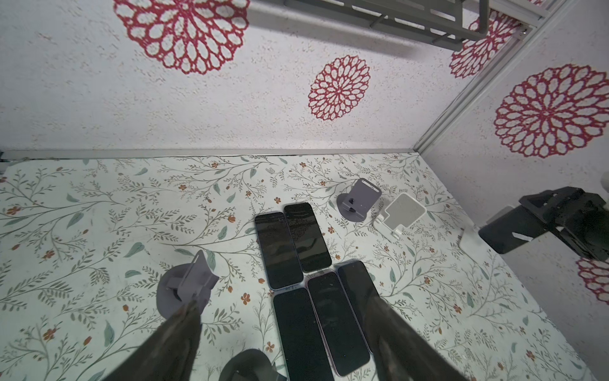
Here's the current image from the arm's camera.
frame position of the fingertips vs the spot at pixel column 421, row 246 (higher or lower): Lower.
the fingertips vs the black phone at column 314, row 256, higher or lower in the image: Lower.
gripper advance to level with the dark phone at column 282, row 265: 248 millimeters.
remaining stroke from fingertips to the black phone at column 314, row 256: 277 millimeters.
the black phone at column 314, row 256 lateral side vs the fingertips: Right.
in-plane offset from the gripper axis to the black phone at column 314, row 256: Right 62 millimeters, down 230 millimeters.
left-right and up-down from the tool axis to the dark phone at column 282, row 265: Left 4 millimeters, down 224 millimeters.
